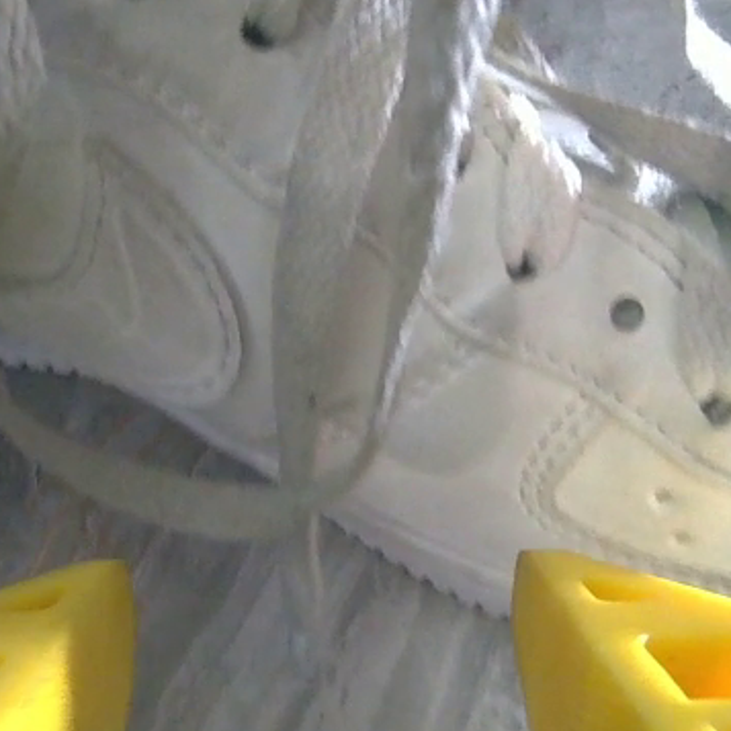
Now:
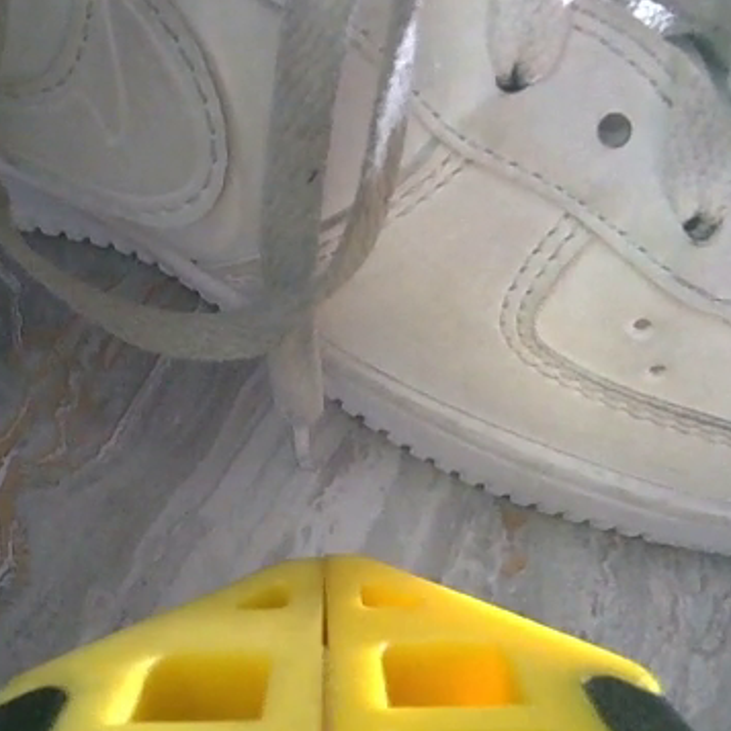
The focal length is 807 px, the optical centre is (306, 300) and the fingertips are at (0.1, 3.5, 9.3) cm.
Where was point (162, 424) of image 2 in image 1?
[182, 565]
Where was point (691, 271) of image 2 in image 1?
[710, 450]
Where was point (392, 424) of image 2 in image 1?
[412, 562]
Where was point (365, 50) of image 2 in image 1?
[376, 248]
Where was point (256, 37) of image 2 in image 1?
[265, 241]
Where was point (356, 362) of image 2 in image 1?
[378, 518]
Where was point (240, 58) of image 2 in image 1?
[250, 259]
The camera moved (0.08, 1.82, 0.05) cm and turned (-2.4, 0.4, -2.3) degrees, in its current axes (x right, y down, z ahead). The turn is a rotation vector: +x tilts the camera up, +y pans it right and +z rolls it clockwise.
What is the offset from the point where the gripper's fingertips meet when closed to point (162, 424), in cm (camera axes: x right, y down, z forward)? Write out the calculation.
Same point in image 1: (182, 565)
Lens distortion: small
Without the rotation = (182, 565) rotated by (2.4, -0.4, 2.3) degrees = (168, 523)
Disparity in y = 523 - 424 = 99 px
Pixels from centre = 523 - 300 = 223 px
Depth = (focal length * move down - pixels from centre * move ahead) / disparity = (807 * 1.82 - 223 * 0.05) / 99 = (1468.74 - 11.15) / 99 = 1457.59 / 99 = 14.7 cm
Right of the camera = (x - centre x) * depth / focal length = (162 - 306) * 14.7 / 807 = -2.6 cm
Down from the camera = (y - centre y) * depth / focal length = (424 - 300) * 14.7 / 807 = 2.3 cm
From the fingertips = (right, down, depth) - fingertips = (-2.6, 2.3, 14.7) - (0.1, 3.5, 9.3) = (-2.7, -1.2, 5.4) cm
Between the fingers? no
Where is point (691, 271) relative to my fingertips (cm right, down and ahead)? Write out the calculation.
Same point in image 1: (710, 450)
Lens distortion: small
Without the rotation = (710, 450) rotated by (2.4, -0.4, 2.3) degrees = (694, 431)
Disparity in y = 431 - 271 = 160 px
Pixels from centre = 431 - 300 = 131 px
Depth = (focal length * move down - pixels from centre * move ahead) / disparity = (807 * 1.82 - 131 * 0.05) / 160 = (1468.74 - 6.55) / 160 = 1462.19 / 160 = 9.1 cm
Right of the camera = (x - centre x) * depth / focal length = (691 - 306) * 9.1 / 807 = 4.3 cm
Down from the camera = (y - centre y) * depth / focal length = (271 - 300) * 9.1 / 807 = -0.3 cm
From the fingertips = (right, down, depth) - fingertips = (4.3, -0.3, 9.1) - (0.1, 3.5, 9.3) = (4.2, -3.8, -0.2) cm
Between the fingers? no
